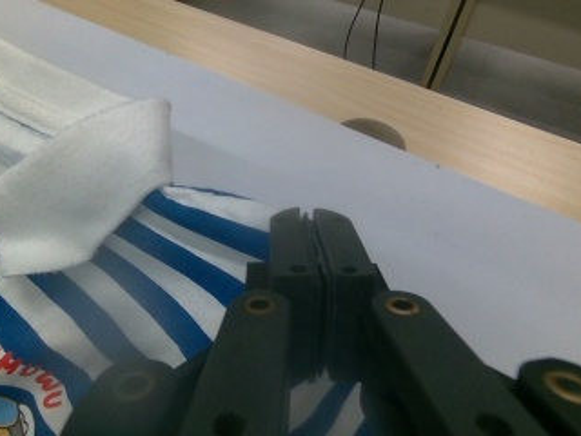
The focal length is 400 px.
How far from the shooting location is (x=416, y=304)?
0.07 metres

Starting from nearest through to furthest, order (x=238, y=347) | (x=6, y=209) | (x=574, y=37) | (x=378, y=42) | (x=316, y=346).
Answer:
(x=238, y=347) < (x=316, y=346) < (x=6, y=209) < (x=574, y=37) < (x=378, y=42)

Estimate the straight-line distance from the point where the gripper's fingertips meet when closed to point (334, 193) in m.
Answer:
0.10

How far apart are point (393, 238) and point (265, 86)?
0.17 meters

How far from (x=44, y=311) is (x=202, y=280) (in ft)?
0.17

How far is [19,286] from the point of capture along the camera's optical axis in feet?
0.44

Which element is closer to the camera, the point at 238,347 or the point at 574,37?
the point at 238,347

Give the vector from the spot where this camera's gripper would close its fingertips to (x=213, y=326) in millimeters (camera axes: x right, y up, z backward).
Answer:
(-30, -31, -21)

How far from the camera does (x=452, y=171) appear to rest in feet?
0.74

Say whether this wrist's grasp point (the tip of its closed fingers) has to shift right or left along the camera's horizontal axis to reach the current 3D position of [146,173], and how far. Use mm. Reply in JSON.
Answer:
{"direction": "left", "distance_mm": 49}

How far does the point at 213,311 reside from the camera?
0.14 m

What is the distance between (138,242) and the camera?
0.16 meters

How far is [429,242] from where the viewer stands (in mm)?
193

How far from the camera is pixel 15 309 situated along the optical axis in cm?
12.5

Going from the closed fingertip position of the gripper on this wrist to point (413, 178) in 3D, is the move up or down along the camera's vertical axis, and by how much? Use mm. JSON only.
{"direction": "up", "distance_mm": 28}

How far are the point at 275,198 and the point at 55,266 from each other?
107 mm

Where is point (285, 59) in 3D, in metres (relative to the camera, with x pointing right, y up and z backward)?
(-0.004, 0.131, -0.324)

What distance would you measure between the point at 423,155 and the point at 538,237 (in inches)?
3.47

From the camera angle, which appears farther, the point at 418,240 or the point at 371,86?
the point at 371,86

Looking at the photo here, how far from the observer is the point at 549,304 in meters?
0.18

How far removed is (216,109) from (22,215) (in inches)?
5.58

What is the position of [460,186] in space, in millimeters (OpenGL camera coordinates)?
(92, 17, -219)

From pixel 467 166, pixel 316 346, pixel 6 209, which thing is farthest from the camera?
pixel 467 166

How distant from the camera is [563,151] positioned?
27.6cm

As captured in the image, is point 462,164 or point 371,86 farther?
point 371,86

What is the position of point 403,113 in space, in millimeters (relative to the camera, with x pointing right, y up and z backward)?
(82, 75, -289)

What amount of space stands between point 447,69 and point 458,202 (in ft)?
4.25
